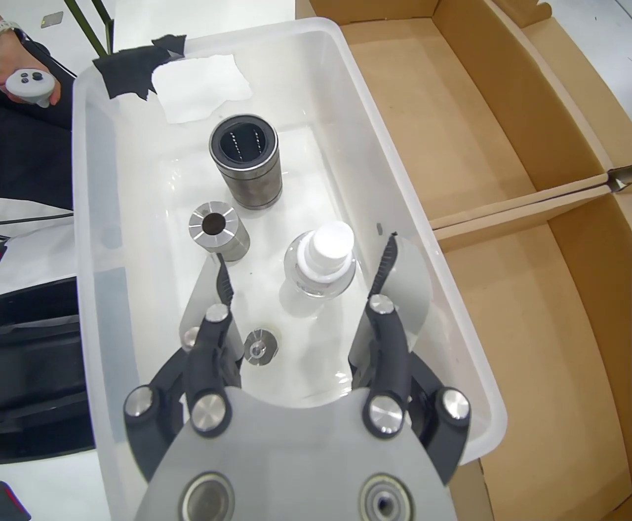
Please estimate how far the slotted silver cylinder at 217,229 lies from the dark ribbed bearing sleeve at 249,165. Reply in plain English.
Straight-line distance, the slotted silver cylinder at 217,229 to the dark ribbed bearing sleeve at 249,165: 5.5 centimetres.

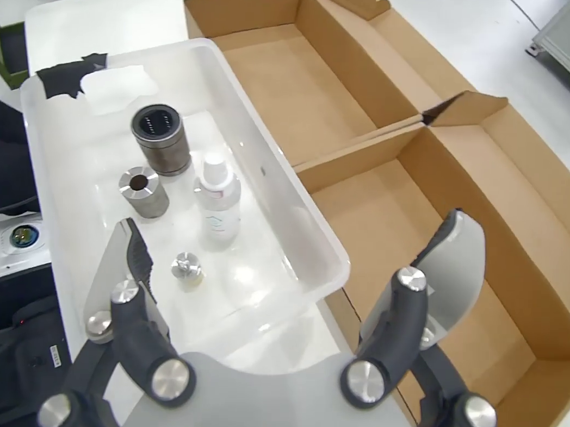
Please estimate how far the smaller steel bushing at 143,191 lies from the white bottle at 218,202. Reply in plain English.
Straight-line distance, the smaller steel bushing at 143,191 to the white bottle at 218,202: 9.7 centimetres.

